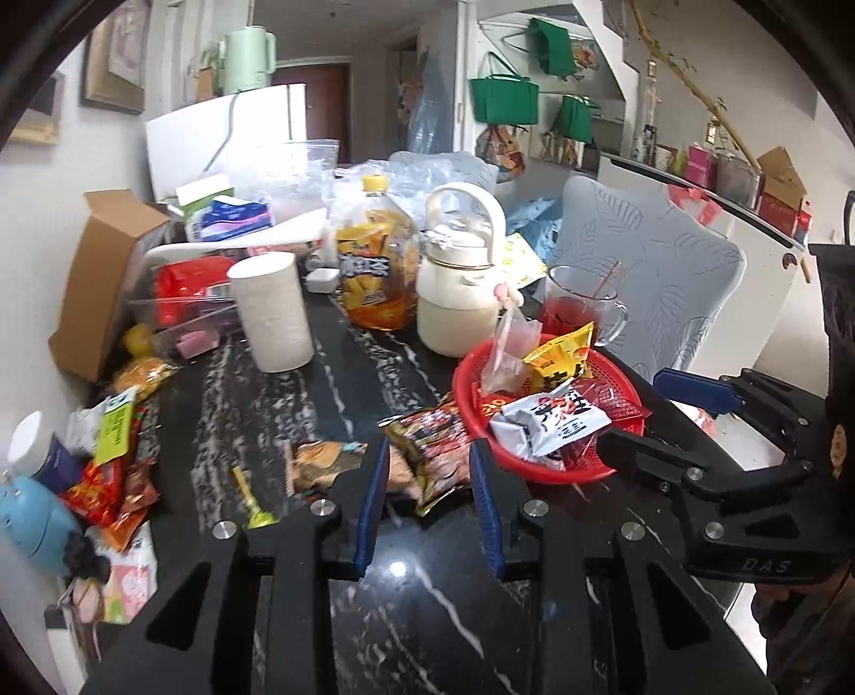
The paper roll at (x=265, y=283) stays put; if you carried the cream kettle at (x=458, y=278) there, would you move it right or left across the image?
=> left
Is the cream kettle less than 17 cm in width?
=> yes
